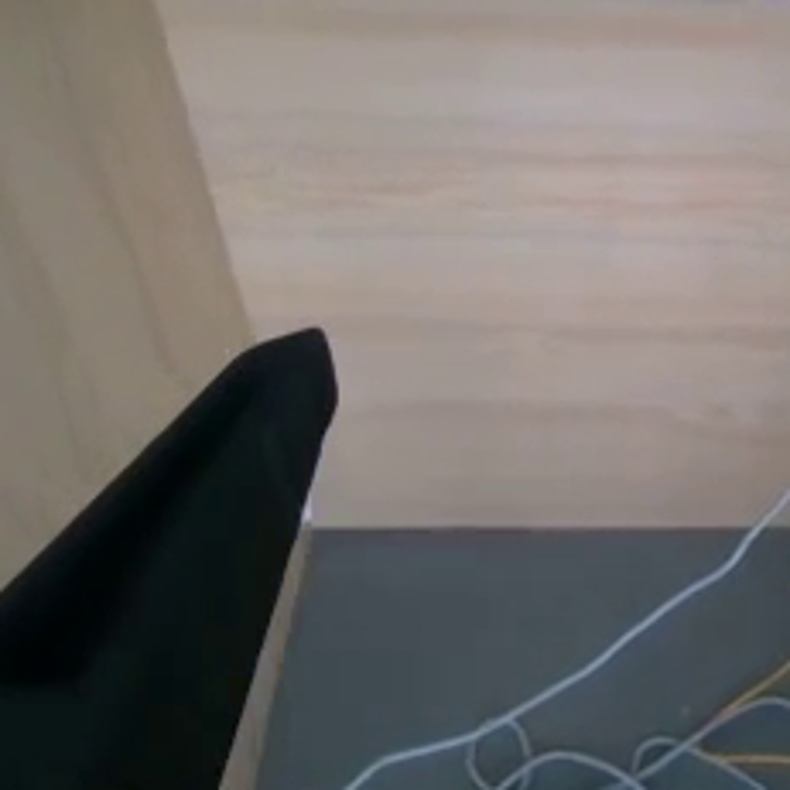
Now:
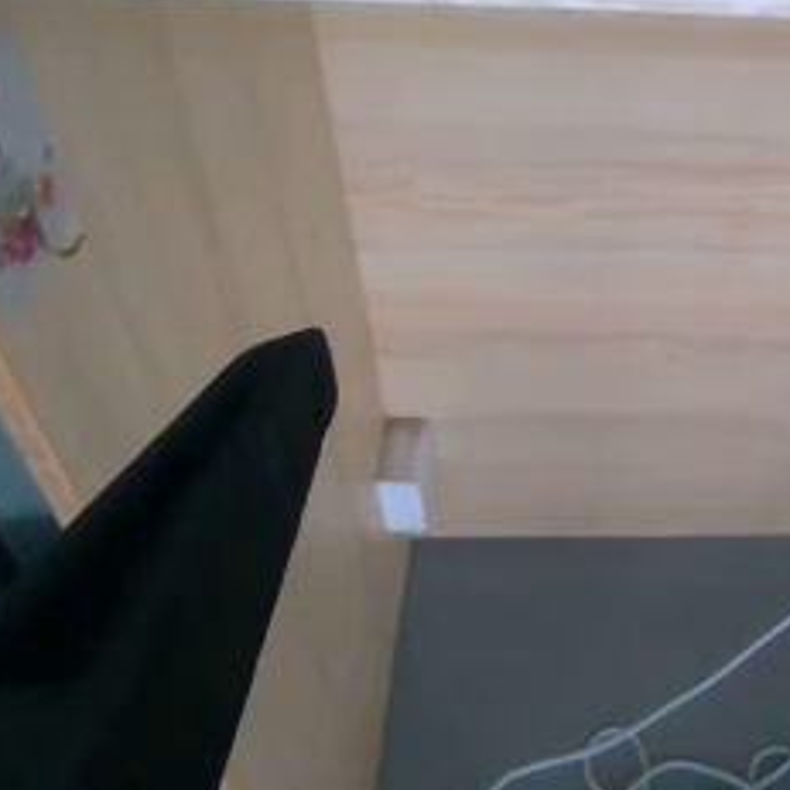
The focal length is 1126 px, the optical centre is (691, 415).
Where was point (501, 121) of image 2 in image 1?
[351, 108]
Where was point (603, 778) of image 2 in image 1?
[483, 767]
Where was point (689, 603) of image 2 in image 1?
[581, 594]
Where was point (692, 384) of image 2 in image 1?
[574, 374]
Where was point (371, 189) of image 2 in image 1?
[229, 177]
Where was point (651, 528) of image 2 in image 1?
[549, 519]
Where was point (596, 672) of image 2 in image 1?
[483, 661]
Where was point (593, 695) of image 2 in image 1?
[478, 685]
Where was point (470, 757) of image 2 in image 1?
[350, 744]
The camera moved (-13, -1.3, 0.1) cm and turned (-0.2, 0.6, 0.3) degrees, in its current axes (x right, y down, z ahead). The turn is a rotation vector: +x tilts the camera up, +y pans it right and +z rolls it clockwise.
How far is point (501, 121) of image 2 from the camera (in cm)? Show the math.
Match in image 1: (351, 108)
Lens distortion: small
Corrected for the turn = (351, 108) rotated by (0.2, -0.6, -0.3) degrees = (336, 105)
Parallax in x = 336 - 501 = -165 px
Pixels from centre = 336 - 691 = -355 px
Depth = (focal length * move right - pixels from centre * move ahead) / parallax = (1126 * (-13) - (-355) * 0.1) / (-165) = (-14638 - (-35.5)) / (-165) = -14602.5 / (-165) = 88.5 cm
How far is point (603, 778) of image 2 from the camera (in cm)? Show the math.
Match in image 1: (483, 767)
Lens distortion: small
Corrected for the turn = (483, 767) rotated by (0.2, -0.6, -0.3) degrees = (473, 764)
Parallax in x = 473 - 603 = -130 px
Pixels from centre = 473 - 691 = -218 px
Depth = (focal length * move right - pixels from centre * move ahead) / parallax = (1126 * (-13) - (-218) * 0.1) / (-130) = (-14638 - (-21.8)) / (-130) = -14616.2 / (-130) = 112.4 cm
